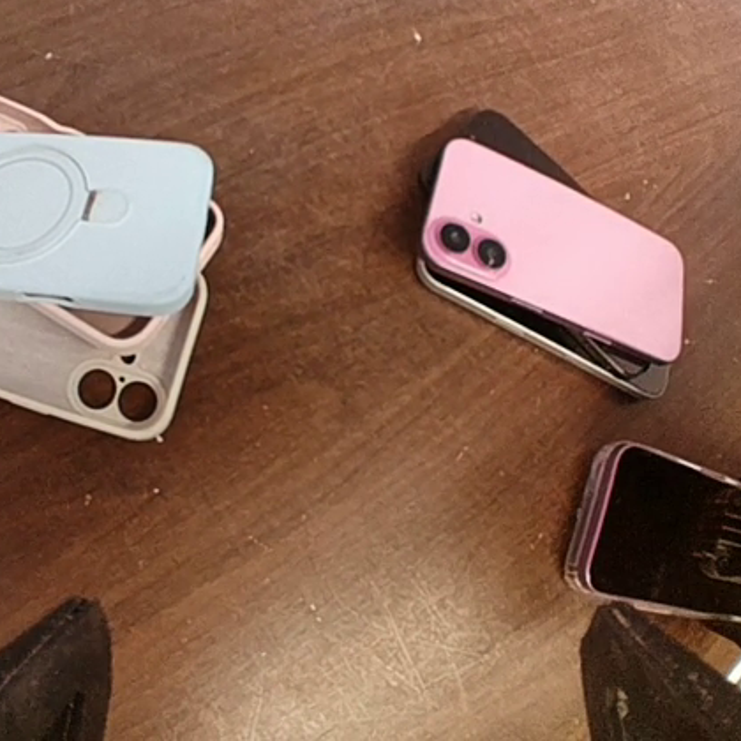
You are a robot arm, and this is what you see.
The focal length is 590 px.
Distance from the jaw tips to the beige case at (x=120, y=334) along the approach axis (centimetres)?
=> Approx. 14.6 cm.
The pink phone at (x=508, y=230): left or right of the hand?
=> Right.
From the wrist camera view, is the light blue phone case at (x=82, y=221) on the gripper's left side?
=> Yes.
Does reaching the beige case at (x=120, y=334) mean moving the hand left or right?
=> Left.
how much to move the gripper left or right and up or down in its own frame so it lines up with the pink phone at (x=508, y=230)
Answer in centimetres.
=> 7.2 cm to the right and 2.4 cm up.
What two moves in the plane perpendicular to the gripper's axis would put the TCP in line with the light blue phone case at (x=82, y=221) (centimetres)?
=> 9.9 cm to the left and 4.1 cm up.
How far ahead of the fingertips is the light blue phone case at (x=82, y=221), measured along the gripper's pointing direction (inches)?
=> Approx. 5.5 in.
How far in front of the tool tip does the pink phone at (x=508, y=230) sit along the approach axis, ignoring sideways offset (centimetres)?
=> Approx. 19.1 cm.
